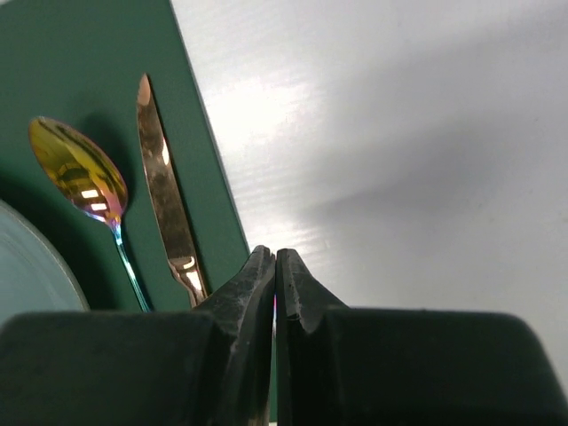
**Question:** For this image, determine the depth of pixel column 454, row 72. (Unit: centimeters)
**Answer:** Maybe 16.8 cm.

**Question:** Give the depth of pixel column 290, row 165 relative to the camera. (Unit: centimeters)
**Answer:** Estimated at 19.3 cm.

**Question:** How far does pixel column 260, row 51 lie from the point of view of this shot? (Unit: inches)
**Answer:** The depth is 7.0 in.

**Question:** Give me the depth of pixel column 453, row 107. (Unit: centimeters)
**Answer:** Pixel column 453, row 107 sits about 17.2 cm away.

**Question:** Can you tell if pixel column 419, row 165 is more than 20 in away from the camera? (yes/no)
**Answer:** No.

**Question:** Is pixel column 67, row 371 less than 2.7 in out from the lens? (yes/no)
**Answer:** Yes.

